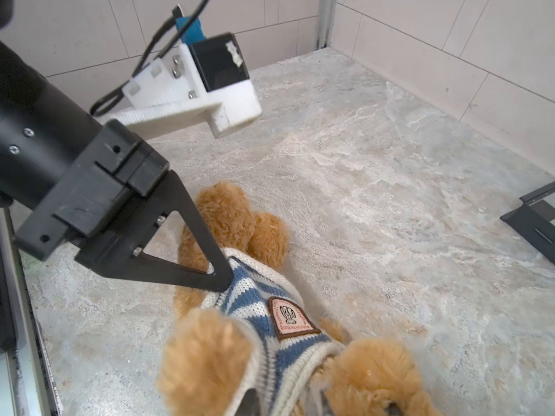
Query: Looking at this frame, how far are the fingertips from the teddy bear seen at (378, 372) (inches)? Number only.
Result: 2.8
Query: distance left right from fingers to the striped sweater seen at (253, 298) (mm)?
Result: left by 14
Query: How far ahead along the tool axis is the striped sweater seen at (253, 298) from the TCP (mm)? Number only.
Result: 79
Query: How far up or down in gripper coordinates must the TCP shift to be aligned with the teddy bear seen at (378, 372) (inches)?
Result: down by 1.2
